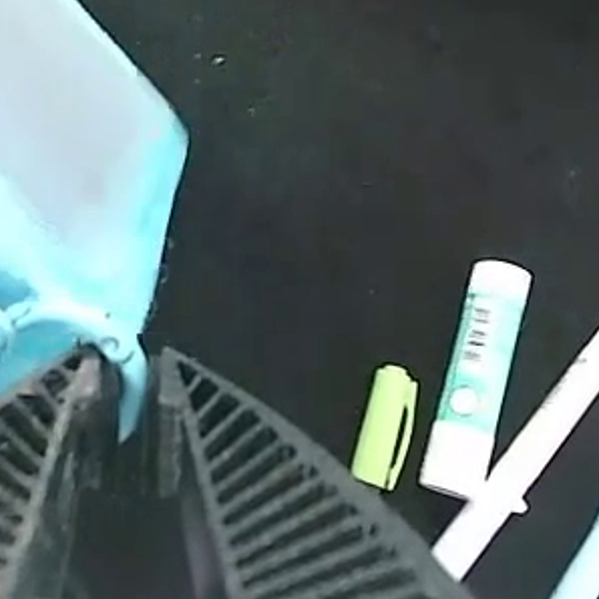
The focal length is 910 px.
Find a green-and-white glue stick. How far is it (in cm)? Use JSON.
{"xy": [475, 378], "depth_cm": 31.3}
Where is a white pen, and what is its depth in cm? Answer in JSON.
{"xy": [545, 449], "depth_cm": 31.4}
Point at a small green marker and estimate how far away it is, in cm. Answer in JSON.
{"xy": [386, 429], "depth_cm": 30.9}
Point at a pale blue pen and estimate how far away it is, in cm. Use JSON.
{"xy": [589, 571], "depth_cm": 30.9}
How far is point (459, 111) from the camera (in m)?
0.34
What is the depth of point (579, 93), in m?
0.35
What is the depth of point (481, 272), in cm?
32.3
